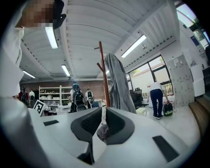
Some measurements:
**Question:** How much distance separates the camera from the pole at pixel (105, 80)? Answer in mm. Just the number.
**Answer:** 403

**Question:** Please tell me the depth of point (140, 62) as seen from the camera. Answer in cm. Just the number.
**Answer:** 268.5

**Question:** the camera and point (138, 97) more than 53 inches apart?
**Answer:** yes

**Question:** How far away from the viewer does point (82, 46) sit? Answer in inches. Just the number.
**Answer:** 60.0

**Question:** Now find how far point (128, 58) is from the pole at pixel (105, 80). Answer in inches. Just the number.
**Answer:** 121.1

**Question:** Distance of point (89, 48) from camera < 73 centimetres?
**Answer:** no

